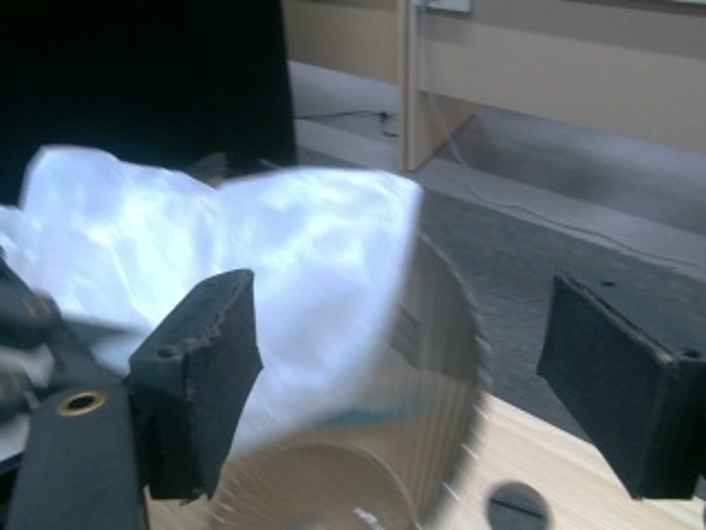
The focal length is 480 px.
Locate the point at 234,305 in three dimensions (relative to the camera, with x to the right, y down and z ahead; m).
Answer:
(-0.021, 0.007, 0.086)

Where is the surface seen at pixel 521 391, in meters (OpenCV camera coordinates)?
(0.401, 0.302, 1.135)

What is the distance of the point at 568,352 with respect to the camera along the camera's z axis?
0.301 feet

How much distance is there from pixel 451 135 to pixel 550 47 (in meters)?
0.68

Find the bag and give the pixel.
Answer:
[312, 252]

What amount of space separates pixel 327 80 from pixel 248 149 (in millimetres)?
979

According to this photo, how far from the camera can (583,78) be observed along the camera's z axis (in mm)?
1293

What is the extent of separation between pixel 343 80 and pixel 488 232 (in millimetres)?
1282

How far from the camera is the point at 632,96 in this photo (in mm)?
1249

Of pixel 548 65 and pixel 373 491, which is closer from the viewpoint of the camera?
pixel 373 491

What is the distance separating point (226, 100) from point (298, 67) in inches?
46.53

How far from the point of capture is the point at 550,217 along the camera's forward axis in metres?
1.58

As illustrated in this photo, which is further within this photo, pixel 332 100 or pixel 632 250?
pixel 332 100

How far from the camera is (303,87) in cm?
237.1

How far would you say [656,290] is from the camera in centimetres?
133.4

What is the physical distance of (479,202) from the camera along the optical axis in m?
1.66

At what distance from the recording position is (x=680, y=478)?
0.237 feet

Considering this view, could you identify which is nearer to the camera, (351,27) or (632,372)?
(632,372)
